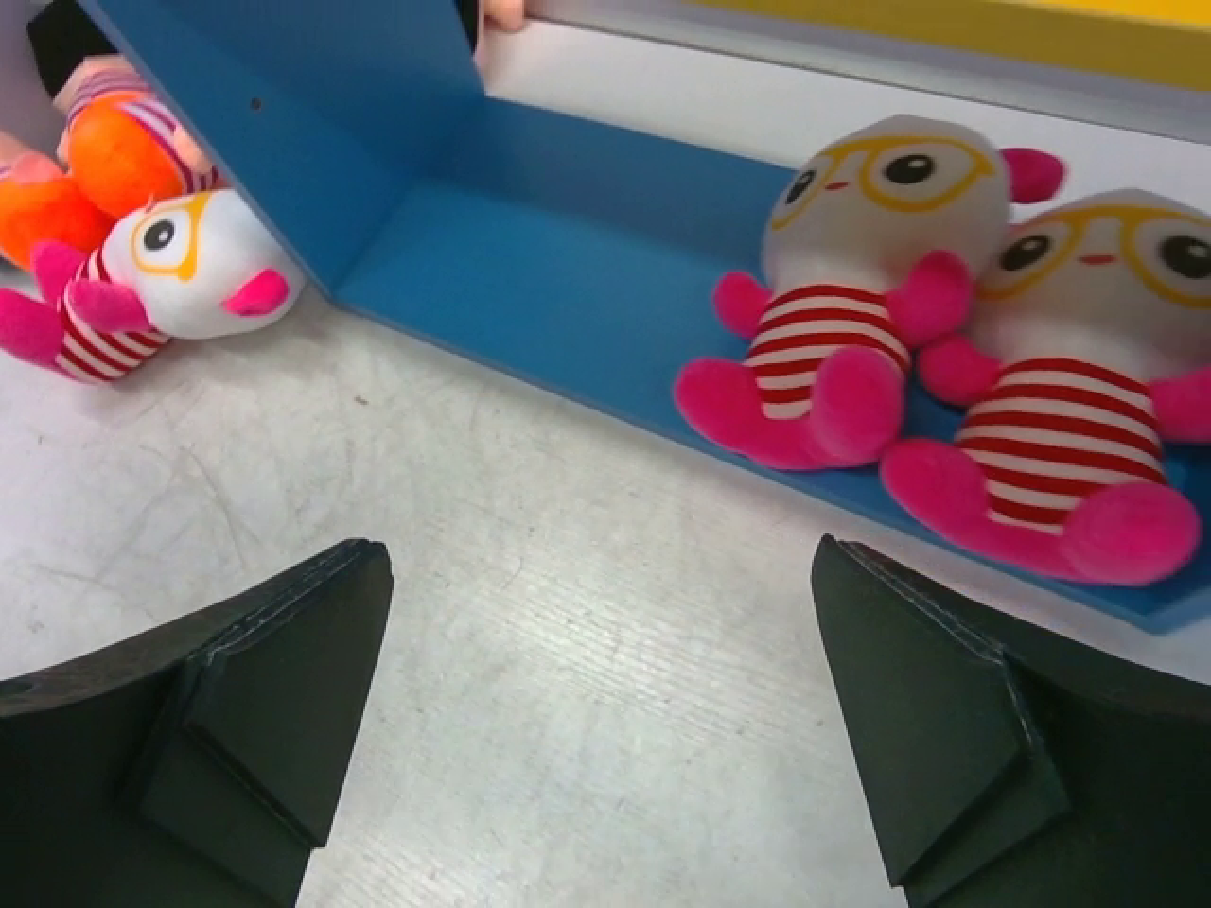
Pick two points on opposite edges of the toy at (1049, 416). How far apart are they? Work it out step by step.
Physical size: about 16.8 cm
Edges: (1033, 571), (1072, 202)
Size in pixels = sqrt((1072 - 1033)^2 + (571 - 202)^2) = 371 px
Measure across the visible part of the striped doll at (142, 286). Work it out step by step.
Physical size: about 8.1 cm
Edges: (119, 223), (163, 345)
Size in pixels = sqrt((163 - 119)^2 + (345 - 223)^2) = 130 px
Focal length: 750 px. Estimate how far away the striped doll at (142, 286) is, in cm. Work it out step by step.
Depth = focal length * physical size / size in pixels = 750 * 8.1 / 130 = 46.7 cm
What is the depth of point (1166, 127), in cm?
45.1
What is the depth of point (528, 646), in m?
0.380
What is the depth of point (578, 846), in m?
0.336
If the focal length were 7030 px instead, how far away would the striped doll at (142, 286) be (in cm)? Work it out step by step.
Depth = focal length * physical size / size in pixels = 7030 * 8.1 / 130 = 438.0 cm
